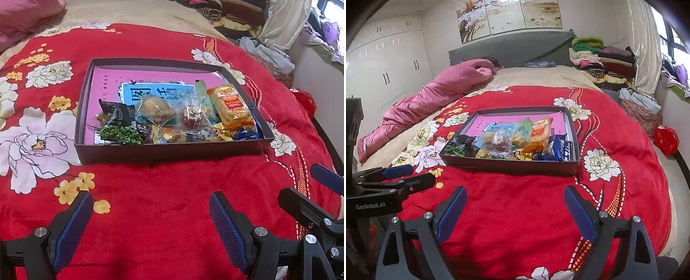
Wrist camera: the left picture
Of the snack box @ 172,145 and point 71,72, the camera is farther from point 71,72.
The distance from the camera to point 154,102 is 26.3 cm.
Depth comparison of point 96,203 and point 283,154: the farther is point 283,154.
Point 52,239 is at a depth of 6.1 cm.
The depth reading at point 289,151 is 31.7 cm.
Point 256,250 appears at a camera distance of 6.7 cm.
